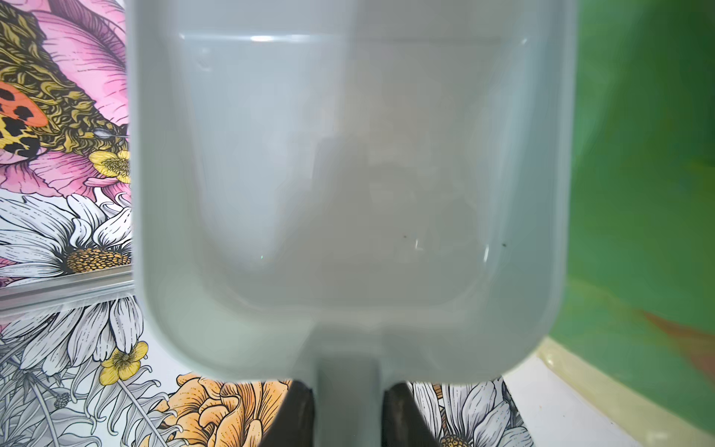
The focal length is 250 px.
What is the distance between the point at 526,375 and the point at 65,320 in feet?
2.678

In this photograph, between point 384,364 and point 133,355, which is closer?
point 384,364

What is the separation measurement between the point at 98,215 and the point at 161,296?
0.423 metres

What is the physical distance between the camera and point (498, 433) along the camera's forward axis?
18.69 inches

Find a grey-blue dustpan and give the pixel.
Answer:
[348,194]

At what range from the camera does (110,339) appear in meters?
0.447

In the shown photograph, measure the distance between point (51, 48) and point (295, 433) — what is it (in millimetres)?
331

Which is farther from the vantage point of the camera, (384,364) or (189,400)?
(189,400)

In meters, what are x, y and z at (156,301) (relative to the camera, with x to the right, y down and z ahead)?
(-0.065, 0.028, 0.086)

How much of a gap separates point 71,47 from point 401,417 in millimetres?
348

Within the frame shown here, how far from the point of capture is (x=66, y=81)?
232 mm

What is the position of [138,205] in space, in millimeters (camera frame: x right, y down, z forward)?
(-71, -3, 85)

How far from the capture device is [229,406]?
429 millimetres

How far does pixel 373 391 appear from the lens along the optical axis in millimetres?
75

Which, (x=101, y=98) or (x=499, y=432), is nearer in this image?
(x=101, y=98)

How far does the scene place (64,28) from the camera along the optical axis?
0.206m

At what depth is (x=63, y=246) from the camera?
0.401 metres

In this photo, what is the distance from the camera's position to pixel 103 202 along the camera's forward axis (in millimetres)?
357
